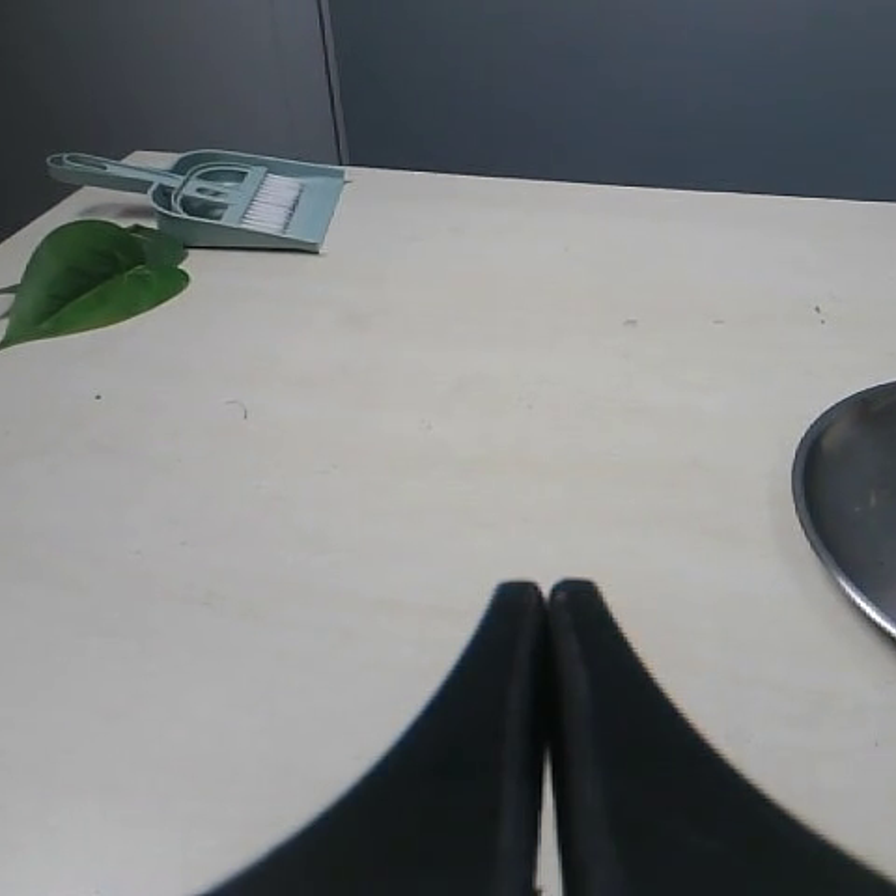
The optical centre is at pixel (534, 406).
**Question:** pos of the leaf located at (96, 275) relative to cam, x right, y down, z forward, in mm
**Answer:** (-250, -75, 529)

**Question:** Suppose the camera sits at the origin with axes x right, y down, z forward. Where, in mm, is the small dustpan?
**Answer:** (-201, -134, 602)

